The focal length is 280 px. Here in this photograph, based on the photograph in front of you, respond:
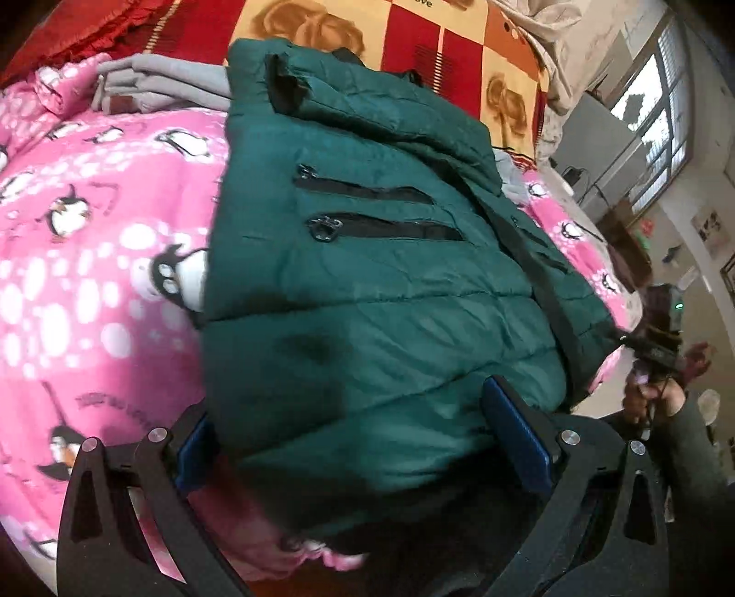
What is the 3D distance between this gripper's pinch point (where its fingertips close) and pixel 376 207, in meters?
0.10

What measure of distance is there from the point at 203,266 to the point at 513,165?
2.260 feet

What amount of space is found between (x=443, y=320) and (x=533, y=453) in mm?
73

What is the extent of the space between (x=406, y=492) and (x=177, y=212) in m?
0.17

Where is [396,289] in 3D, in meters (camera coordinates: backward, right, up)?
(-0.126, 0.014, 0.006)

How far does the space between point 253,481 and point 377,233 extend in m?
0.13

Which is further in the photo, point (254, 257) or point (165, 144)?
point (165, 144)

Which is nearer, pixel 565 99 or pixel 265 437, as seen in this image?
pixel 265 437

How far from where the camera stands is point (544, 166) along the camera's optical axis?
778 mm

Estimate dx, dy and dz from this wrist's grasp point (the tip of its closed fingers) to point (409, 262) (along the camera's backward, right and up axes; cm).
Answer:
(-1.1, 2.3, 5.5)

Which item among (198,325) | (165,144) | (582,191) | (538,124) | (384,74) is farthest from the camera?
(582,191)

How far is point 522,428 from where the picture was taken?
2.97 inches

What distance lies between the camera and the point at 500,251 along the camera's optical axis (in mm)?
193

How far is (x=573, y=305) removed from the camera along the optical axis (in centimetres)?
24.6

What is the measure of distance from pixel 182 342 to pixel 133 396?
31mm

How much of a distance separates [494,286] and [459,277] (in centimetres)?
3.0

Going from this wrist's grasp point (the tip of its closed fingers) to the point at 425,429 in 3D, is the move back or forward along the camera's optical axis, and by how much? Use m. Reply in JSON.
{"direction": "back", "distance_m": 0.036}

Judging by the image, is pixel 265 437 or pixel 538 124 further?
pixel 538 124

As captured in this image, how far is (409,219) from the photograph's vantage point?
17.2 centimetres

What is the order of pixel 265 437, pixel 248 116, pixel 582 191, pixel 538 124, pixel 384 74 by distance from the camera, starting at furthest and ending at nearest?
pixel 582 191 > pixel 538 124 > pixel 384 74 > pixel 248 116 > pixel 265 437

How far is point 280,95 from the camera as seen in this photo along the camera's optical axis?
0.21 m

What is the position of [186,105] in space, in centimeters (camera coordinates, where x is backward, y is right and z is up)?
(-23.6, -22.1, 24.4)

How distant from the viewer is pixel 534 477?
0.06 m

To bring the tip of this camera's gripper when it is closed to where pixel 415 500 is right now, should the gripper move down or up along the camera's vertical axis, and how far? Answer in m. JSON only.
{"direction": "down", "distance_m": 0.036}

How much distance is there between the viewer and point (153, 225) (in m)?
0.11

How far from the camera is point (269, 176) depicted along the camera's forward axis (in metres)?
0.14

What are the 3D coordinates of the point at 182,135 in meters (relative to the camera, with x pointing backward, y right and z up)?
(-0.170, -0.152, 0.140)
